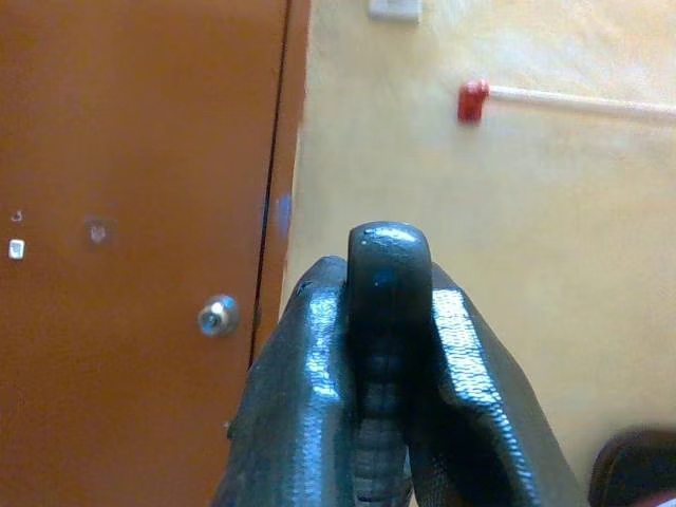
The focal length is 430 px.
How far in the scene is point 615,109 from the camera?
631 millimetres

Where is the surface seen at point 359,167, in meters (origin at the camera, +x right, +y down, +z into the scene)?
(0.030, -0.122, 0.641)

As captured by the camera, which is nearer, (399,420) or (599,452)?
(399,420)

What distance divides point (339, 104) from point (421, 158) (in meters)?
0.15

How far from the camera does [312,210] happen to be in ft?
2.09

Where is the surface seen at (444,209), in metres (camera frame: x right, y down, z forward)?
(0.154, -0.057, 0.627)

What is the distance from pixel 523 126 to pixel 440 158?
133mm

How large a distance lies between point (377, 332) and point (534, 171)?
642 millimetres

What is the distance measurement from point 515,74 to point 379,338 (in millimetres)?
684

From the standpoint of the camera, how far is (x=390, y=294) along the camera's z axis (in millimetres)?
66

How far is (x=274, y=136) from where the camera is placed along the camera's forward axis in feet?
2.15

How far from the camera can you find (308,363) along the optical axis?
5.9 centimetres

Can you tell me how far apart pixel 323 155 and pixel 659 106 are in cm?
50.4

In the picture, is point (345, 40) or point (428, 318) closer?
point (428, 318)

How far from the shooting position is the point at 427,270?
6.8 cm

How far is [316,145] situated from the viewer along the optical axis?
25.31 inches

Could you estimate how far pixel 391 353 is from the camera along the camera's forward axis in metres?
0.07

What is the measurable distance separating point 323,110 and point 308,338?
0.62 metres

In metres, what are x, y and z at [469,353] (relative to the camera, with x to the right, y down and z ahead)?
(0.019, 0.015, 0.063)

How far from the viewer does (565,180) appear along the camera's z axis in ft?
2.06

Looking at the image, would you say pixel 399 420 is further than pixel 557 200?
No
